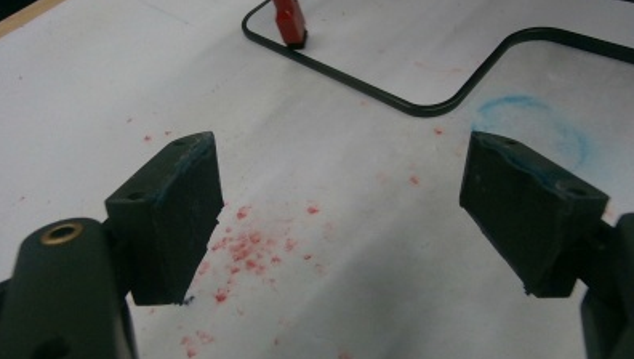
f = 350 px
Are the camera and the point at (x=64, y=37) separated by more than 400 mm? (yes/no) no
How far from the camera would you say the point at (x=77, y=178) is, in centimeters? 19.1
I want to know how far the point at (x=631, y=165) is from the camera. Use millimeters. 134
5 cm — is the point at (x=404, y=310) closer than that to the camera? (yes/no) no
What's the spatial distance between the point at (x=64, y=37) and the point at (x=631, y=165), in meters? 0.379
